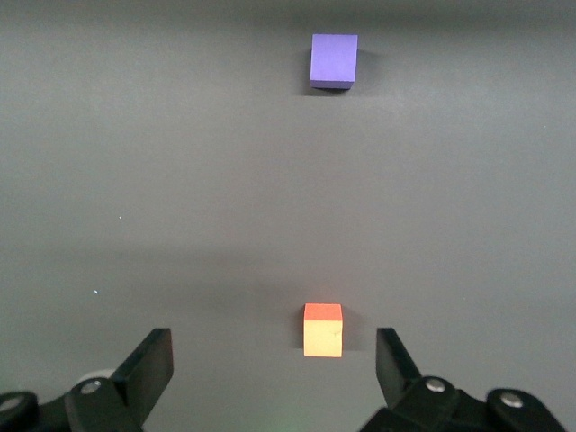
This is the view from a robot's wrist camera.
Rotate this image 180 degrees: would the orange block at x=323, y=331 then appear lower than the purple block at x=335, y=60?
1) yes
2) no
2) no
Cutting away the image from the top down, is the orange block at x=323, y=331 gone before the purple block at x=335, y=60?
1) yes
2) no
2) no
